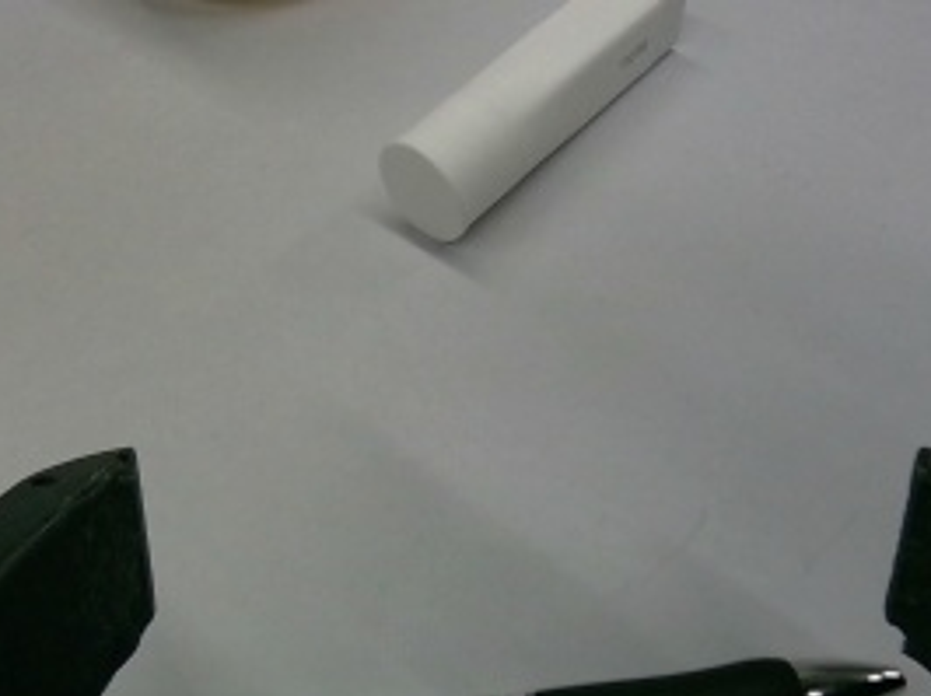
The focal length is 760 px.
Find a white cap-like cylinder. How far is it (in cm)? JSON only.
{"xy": [502, 124], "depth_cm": 16.1}
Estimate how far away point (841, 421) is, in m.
0.141
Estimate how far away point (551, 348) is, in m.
0.155
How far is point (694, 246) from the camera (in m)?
0.165
